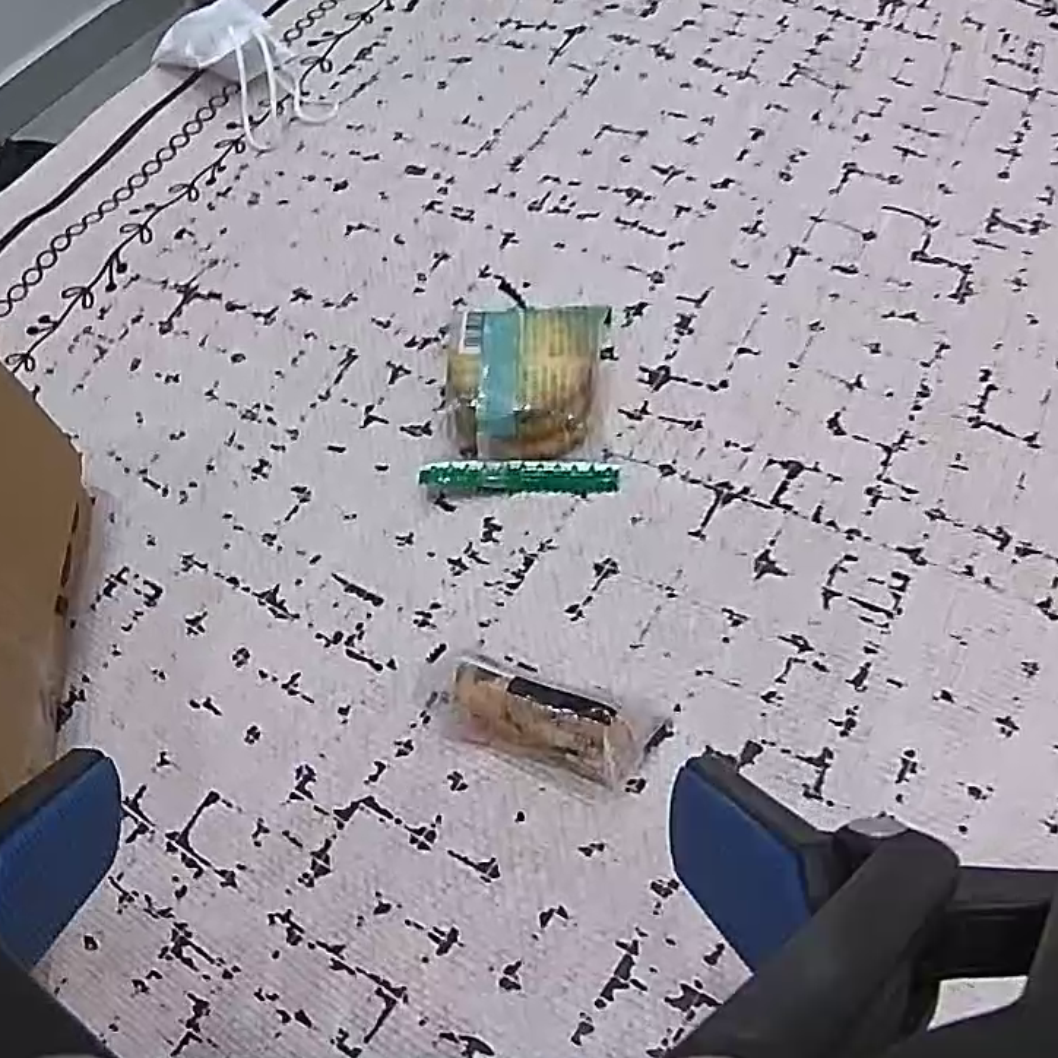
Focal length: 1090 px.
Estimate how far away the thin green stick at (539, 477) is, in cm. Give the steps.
Actual size ≈ 6.4 cm
Endpoints: (420, 477), (618, 477)
Size in pixels = 618 − 420 = 198 px
Distance = focal length × actual size / size in pixels = 1090 × 6.4 / 198 = 35.2 cm
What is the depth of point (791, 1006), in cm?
6.3
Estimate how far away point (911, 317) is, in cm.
35.6
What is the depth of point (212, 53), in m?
0.51
